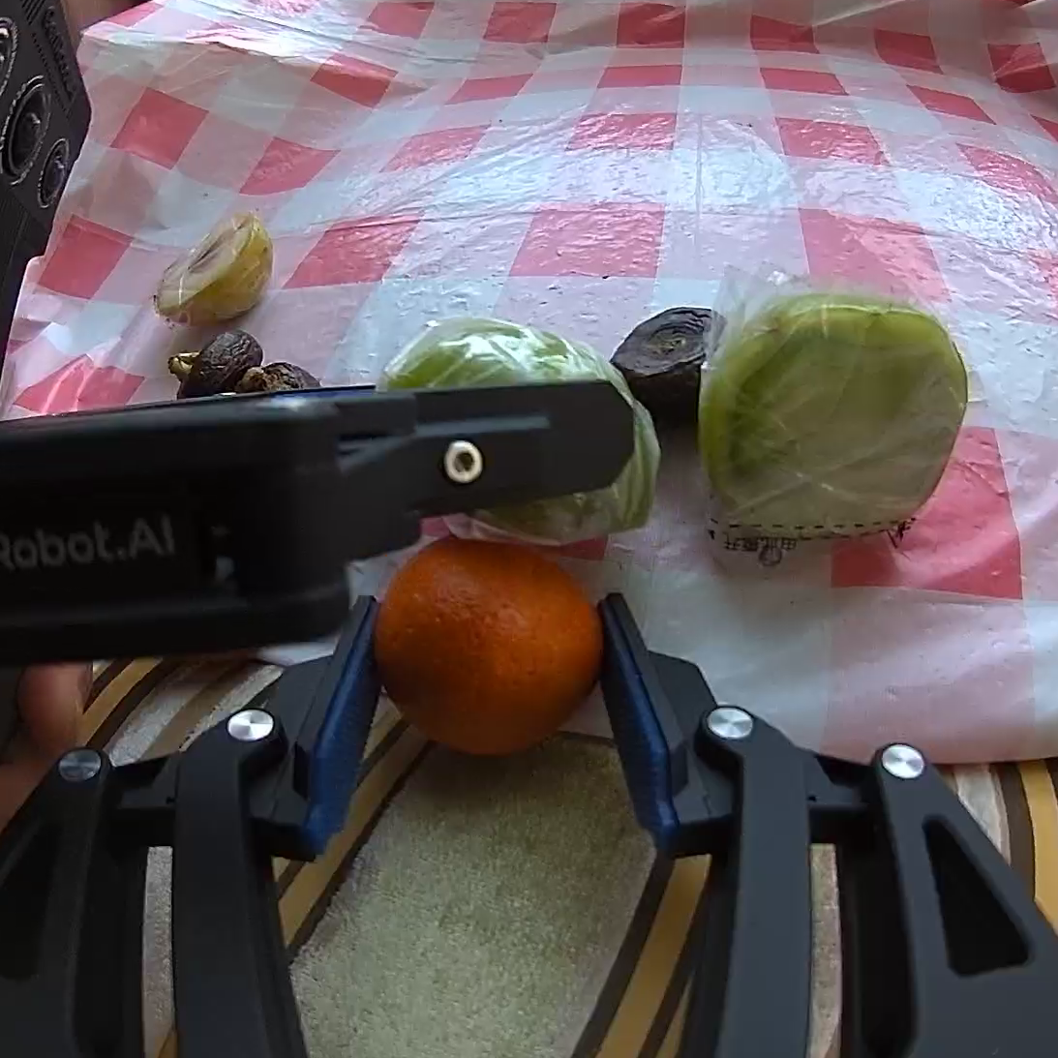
- If this photo were printed as a transparency, would the dark wrinkled fruit seen at (207, 372) appear on the right or left when viewed face-up?
- Left.
- A mislabeled point sits on the dark wrinkled fruit seen at (207, 372) although it was supposed to mark the orange seen at (487, 648). Is the mistake an offset to the right or left?
- Left.
- If someone wrongly assumed the orange seen at (487, 648) and the dark wrinkled fruit seen at (207, 372) were equally far from the camera, would they overestimate or underestimate how big the dark wrinkled fruit seen at (207, 372) is compared with the orange seen at (487, 648)?
- Underestimate.
